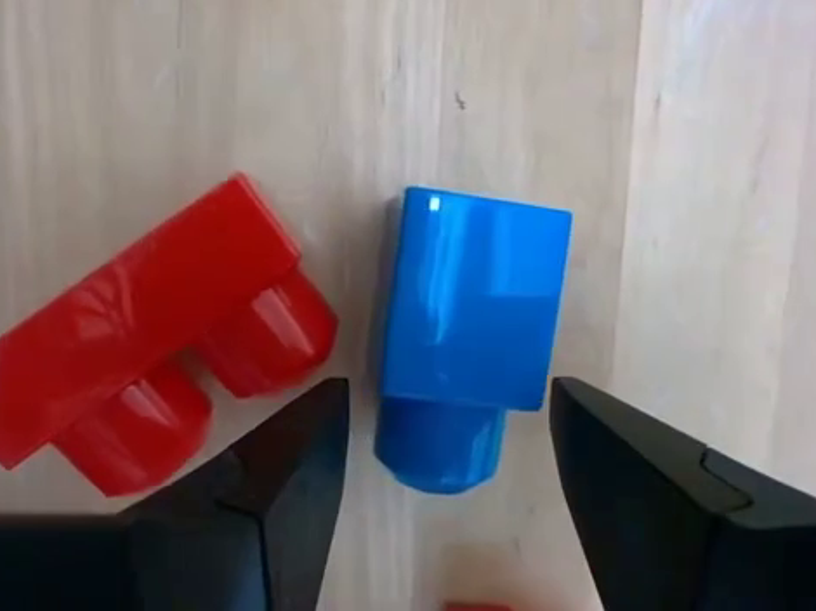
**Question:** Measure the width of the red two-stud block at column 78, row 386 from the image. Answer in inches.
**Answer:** 1.5 inches

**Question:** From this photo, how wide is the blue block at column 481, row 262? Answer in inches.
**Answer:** 1.2 inches

